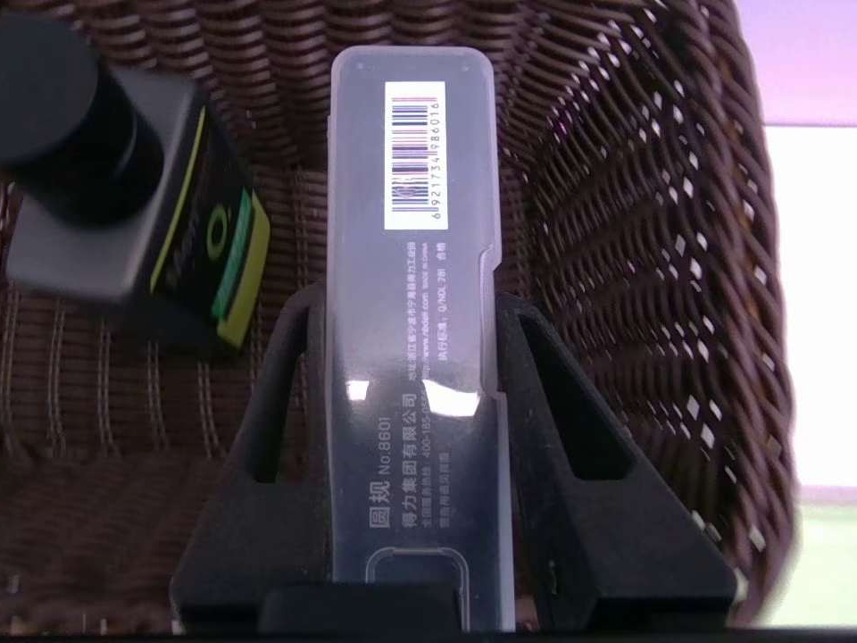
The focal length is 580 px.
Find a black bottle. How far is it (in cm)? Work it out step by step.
Position in the image: (141, 233)
Endpoints: (42, 291), (138, 70)
Size in pixels = sqrt((138 - 42)**2 + (291 - 70)**2) = 241 px
Real size ~ 6.1 cm
Depth = focal length * real size / size in pixels = 580 * 6.1 / 241 = 14.7 cm
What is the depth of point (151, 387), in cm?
24.1
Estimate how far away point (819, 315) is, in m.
0.25
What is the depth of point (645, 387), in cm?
17.5
